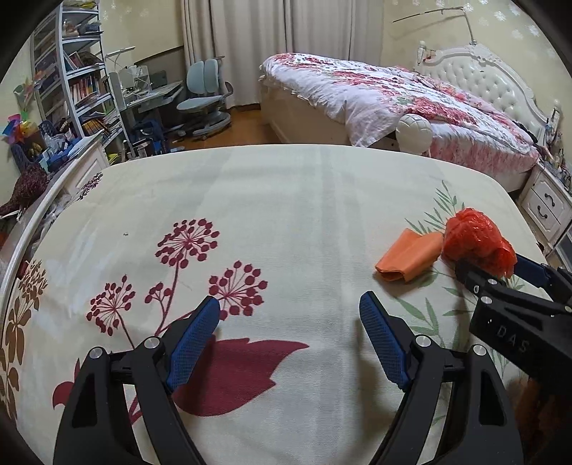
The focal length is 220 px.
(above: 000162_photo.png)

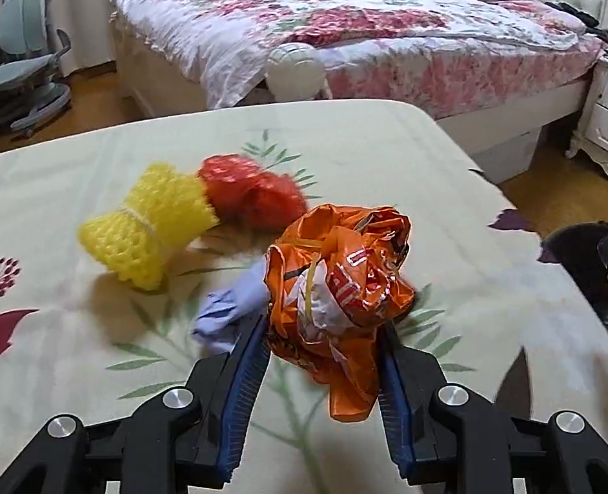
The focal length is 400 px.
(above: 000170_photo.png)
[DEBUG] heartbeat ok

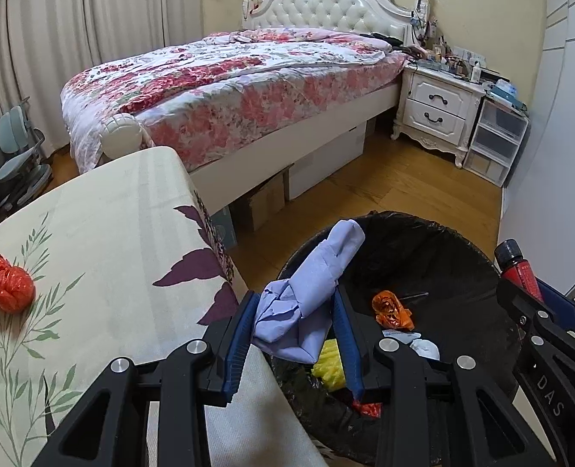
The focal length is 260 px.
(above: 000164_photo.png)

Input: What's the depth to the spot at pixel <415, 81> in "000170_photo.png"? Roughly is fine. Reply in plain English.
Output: Roughly 784 mm from the viewpoint.
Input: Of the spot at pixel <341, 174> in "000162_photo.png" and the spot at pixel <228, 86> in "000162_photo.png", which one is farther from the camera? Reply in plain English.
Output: The spot at pixel <228, 86> in "000162_photo.png" is further.
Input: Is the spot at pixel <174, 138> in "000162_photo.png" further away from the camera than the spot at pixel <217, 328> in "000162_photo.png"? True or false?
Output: true
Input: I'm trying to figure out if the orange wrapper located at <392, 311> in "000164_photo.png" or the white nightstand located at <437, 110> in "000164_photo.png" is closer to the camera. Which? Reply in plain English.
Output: The orange wrapper.
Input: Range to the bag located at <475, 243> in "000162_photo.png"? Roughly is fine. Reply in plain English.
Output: The depth is 118 mm.
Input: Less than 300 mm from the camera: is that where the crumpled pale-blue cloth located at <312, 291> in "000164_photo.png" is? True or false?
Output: true
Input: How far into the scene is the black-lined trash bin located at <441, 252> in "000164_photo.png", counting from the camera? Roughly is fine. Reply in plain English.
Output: It's roughly 299 mm from the lens.
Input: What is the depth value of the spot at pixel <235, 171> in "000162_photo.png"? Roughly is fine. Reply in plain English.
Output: 240 mm.
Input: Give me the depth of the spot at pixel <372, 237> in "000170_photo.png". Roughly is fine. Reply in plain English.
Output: Roughly 108 mm from the viewpoint.
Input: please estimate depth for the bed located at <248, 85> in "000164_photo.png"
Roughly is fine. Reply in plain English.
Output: Somewhere near 655 mm.
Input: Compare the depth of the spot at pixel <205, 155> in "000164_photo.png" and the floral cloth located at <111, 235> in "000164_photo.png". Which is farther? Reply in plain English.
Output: The spot at pixel <205, 155> in "000164_photo.png" is farther.
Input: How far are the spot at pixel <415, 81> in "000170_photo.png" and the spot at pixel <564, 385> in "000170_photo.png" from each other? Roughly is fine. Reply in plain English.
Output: Just about 754 mm.
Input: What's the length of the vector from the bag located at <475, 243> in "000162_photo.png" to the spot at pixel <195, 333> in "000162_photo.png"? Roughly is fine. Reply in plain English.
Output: Around 189 mm.
